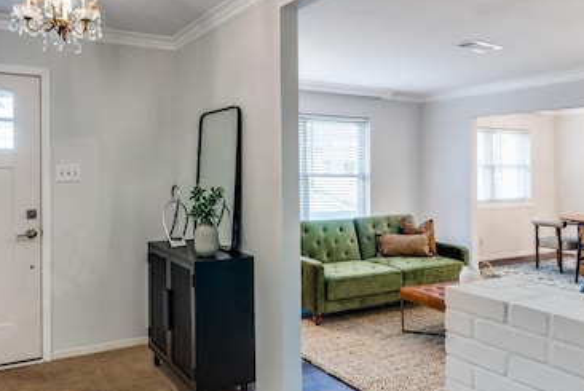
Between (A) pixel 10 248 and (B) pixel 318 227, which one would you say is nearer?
(A) pixel 10 248

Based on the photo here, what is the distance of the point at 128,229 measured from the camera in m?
3.82

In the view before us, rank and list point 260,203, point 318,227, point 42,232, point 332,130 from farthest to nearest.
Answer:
1. point 332,130
2. point 318,227
3. point 42,232
4. point 260,203

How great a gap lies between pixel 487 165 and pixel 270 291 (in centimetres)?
614

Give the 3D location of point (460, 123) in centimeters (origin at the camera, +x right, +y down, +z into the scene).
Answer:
(221, -97, 678)

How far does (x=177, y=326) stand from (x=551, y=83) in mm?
4899

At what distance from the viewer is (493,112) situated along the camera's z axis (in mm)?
6377

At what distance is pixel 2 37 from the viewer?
3.26 meters

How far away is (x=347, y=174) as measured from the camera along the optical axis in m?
6.48

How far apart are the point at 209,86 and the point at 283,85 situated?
94 centimetres

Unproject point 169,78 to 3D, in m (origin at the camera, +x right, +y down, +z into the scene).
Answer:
(-1.01, -0.96, 3.94)

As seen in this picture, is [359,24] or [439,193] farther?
[439,193]

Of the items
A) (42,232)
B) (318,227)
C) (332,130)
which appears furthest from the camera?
(332,130)

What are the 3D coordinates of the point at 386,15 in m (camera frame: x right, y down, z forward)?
(0.66, -1.27, 3.50)

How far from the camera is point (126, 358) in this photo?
364 centimetres

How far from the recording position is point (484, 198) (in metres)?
8.06

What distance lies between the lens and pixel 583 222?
6643 mm

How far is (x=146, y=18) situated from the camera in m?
3.34

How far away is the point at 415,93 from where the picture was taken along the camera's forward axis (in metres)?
6.92

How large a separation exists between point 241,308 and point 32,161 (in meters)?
1.85

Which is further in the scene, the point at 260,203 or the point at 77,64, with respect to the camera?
the point at 77,64

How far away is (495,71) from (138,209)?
4033mm

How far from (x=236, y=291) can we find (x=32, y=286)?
63.9 inches
